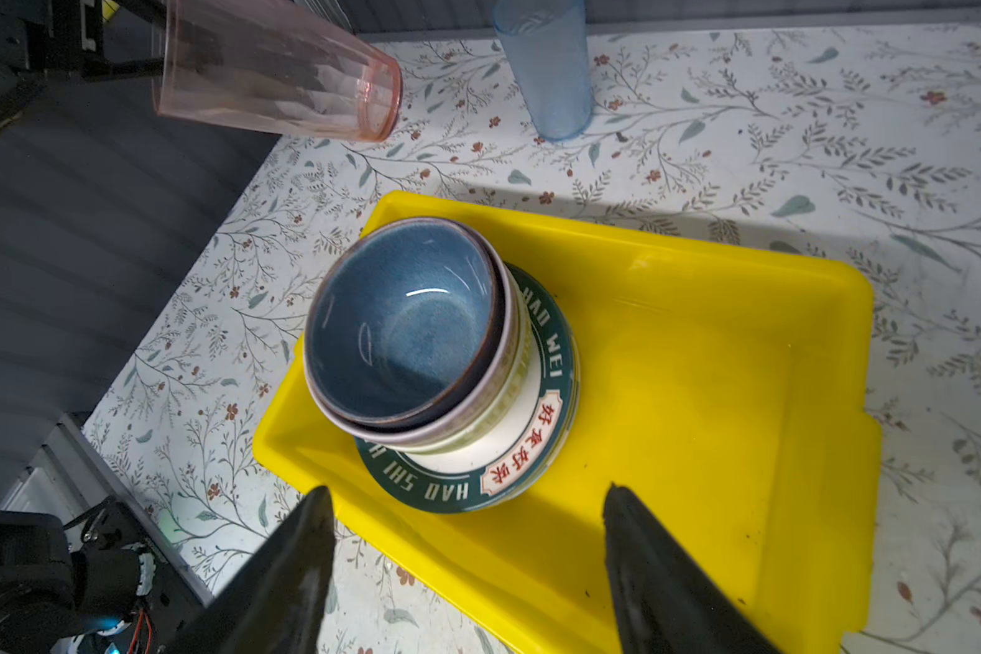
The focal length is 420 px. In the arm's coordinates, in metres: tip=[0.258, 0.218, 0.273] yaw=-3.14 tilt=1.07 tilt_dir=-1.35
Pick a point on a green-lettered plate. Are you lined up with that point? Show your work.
Green-lettered plate: at (451, 490)
Where the gripper would land, going straight down: (597, 537)
Error right in the image ≈ -0.096 m
Error up in the image ≈ 0.029 m
Image right, in the arm's axes = (cos(yaw), sin(yaw)) = (cos(-3.14), sin(-3.14)) = (-1.000, -0.002)
Image up, in the arm's axes = (-sin(yaw), cos(yaw)) = (0.002, -1.000)
Move = error right × image right + error up × image up = -0.096 × (-1.000, -0.002) + 0.029 × (0.002, -1.000) = (0.096, -0.029) m
Target = tip + move = (0.258, 0.218) + (0.096, -0.029) = (0.354, 0.189) m
Length of the move = √(0.096² + (-0.029)²) = 0.100 m
Lined up (within 0.02 m)? 0.100 ≥ 0.02, so no
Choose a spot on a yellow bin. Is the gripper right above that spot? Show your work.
Yellow bin: at (723, 373)
Where the gripper would land, going straight down: (597, 537)
Error right in the image ≈ 0.109 m
Error up in the image ≈ 0.098 m
Image right, in the arm's axes = (cos(yaw), sin(yaw)) = (cos(-3.14), sin(-3.14)) = (-1.000, -0.002)
Image up, in the arm's axes = (-sin(yaw), cos(yaw)) = (0.002, -1.000)
Move = error right × image right + error up × image up = 0.109 × (-1.000, -0.002) + 0.098 × (0.002, -1.000) = (-0.109, -0.098) m
Target = tip + move = (0.258, 0.218) + (-0.109, -0.098) = (0.149, 0.120) m
Length of the move = √((-0.109)² + (-0.098)²) = 0.147 m
Lined up (within 0.02 m)? 0.147 ≥ 0.02, so no
